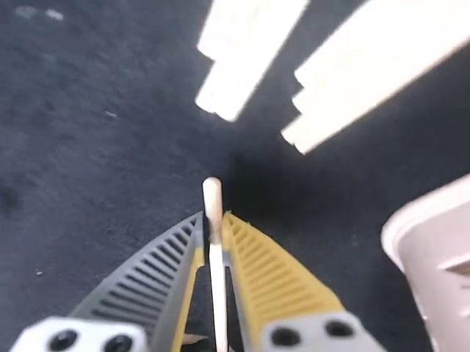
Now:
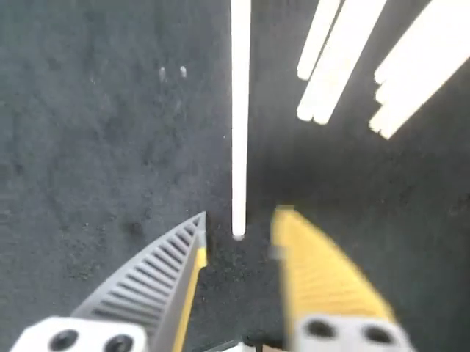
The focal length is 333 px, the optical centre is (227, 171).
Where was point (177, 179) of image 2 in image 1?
[55, 150]
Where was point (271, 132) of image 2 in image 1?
[168, 120]
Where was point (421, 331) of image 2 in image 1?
hidden
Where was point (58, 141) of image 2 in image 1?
out of view
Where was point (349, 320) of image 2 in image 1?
on the gripper
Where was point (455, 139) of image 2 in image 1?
[375, 170]
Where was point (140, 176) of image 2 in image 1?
[10, 139]
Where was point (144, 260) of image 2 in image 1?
on the gripper
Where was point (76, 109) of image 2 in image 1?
out of view
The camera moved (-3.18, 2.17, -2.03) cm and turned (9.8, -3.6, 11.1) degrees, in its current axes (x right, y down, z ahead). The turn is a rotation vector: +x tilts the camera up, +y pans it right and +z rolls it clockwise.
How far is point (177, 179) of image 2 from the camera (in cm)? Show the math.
Match in image 1: (55, 150)
Lens distortion: small
With the camera's turn undone = (55, 150) rotated by (-9.8, 3.6, -11.1) degrees = (83, 238)
Parallax in x = 83 - 177 = -94 px
Pixels from centre = 83 - 227 = -144 px
Depth = (focal length * move right - pixels from centre * move ahead) / parallax = (333 * (-3.18) - (-144) * (-2.03)) / (-94) = (-1058.94 - 292.32) / (-94) = -1351.26 / (-94) = 14.4 cm
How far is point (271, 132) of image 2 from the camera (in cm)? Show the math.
Match in image 1: (168, 120)
Lens distortion: small
With the camera's turn undone = (168, 120) rotated by (-9.8, 3.6, -11.1) degrees = (187, 187)
Parallax in x = 187 - 271 = -84 px
Pixels from centre = 187 - 227 = -40 px
Depth = (focal length * move right - pixels from centre * move ahead) / parallax = (333 * (-3.18) - (-40) * (-2.03)) / (-84) = (-1058.94 - 81.2) / (-84) = -1140.14 / (-84) = 13.6 cm
